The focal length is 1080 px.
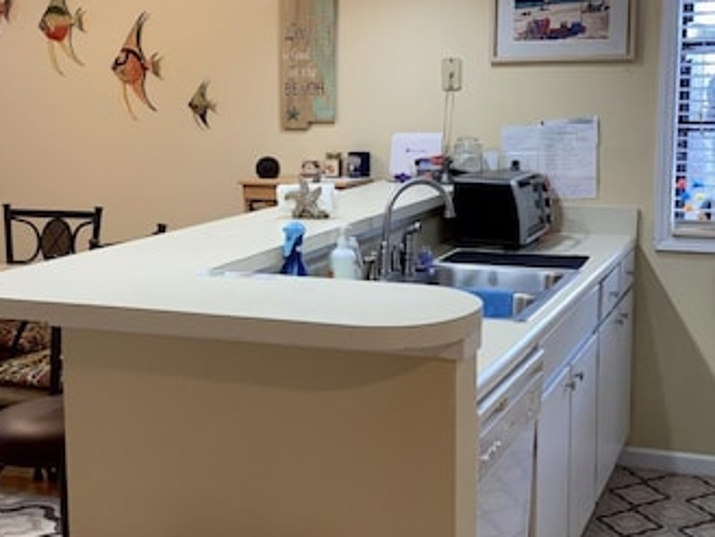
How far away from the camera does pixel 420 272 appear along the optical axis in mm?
3270

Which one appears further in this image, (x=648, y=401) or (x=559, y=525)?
(x=648, y=401)

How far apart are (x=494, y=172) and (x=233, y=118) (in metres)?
1.20

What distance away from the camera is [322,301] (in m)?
1.93

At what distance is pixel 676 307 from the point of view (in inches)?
163

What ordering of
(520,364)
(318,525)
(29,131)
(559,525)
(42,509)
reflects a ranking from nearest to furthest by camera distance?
(318,525), (520,364), (559,525), (42,509), (29,131)

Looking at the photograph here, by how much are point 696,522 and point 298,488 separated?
221cm

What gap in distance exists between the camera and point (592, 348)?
3259 mm

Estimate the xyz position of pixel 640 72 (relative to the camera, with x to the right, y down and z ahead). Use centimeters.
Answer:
(105, -72, 404)

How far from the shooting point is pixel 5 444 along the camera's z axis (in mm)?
2375

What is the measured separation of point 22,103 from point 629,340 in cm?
286

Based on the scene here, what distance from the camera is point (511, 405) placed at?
227 cm

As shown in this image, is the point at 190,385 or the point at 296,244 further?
the point at 296,244

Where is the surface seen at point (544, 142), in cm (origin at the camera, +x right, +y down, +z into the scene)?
(72, -48, 418)

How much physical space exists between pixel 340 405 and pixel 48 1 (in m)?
3.50

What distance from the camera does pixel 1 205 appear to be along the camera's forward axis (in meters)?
5.02

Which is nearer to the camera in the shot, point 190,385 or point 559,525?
point 190,385

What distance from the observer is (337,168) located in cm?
438

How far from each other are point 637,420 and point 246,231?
2.09 meters

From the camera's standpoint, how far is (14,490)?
3942mm

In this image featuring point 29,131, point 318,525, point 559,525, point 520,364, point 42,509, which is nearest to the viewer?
point 318,525

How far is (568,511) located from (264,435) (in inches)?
53.6

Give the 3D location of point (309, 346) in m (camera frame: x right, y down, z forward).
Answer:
(-0.08, 0.13, 1.80)
